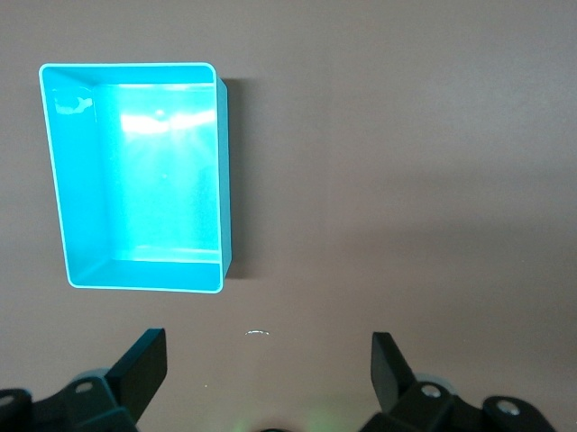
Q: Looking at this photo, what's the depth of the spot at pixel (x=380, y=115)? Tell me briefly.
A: The spot at pixel (x=380, y=115) lies at roughly 21.5 inches from the camera.
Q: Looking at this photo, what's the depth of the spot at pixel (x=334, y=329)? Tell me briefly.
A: The spot at pixel (x=334, y=329) lies at roughly 24.8 inches from the camera.
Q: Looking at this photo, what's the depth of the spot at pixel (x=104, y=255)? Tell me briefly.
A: The spot at pixel (x=104, y=255) lies at roughly 23.8 inches from the camera.
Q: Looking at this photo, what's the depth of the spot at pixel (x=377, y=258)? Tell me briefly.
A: The spot at pixel (x=377, y=258) lies at roughly 23.5 inches from the camera.
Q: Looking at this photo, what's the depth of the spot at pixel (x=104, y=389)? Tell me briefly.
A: The spot at pixel (x=104, y=389) lies at roughly 4.2 inches from the camera.
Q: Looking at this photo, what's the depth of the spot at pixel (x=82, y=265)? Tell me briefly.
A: The spot at pixel (x=82, y=265) lies at roughly 21.7 inches from the camera.
